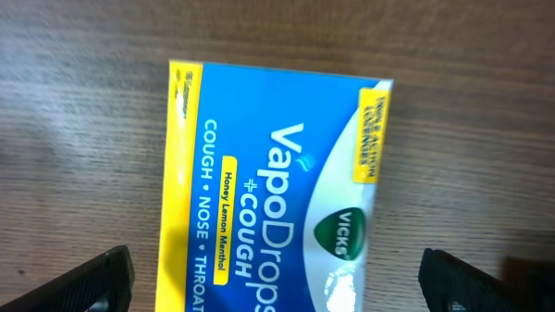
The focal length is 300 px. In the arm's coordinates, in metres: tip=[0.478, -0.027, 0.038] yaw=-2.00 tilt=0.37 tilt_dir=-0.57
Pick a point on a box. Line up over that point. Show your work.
Box: pixel (267, 190)
Where the gripper would land: (281, 246)
Offset right in the image: about -0.005 m
Offset up in the image: about 0.020 m
Image right, in the arm's axes = (cos(yaw), sin(yaw)) = (cos(-2.00), sin(-2.00)) = (-0.416, -0.909)
Image up, in the arm's axes = (-sin(yaw), cos(yaw)) = (0.909, -0.416)
Move = offset right * image right + offset up * image up = -0.005 * (-0.416, -0.909) + 0.020 * (0.909, -0.416) = (0.020, -0.004) m
Target = tip + move = (0.478, -0.027) + (0.020, -0.004) = (0.498, -0.031) m
Length of the move = sqrt(0.020^2 + (-0.004)^2) = 0.02040 m
Lined up already (within 0.02 m)? 0.02040 >= 0.02, so no
